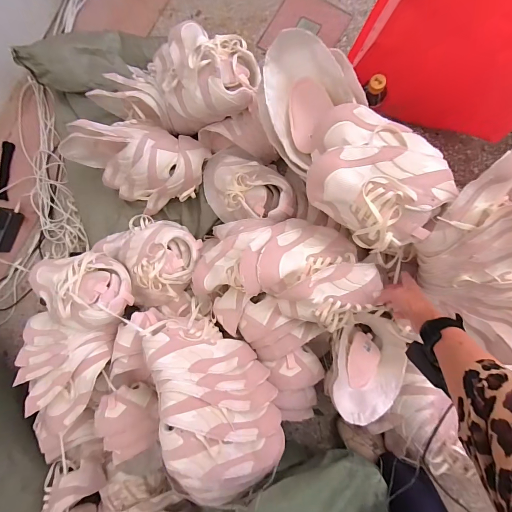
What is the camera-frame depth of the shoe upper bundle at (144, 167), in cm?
73.8
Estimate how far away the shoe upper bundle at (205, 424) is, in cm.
57.5
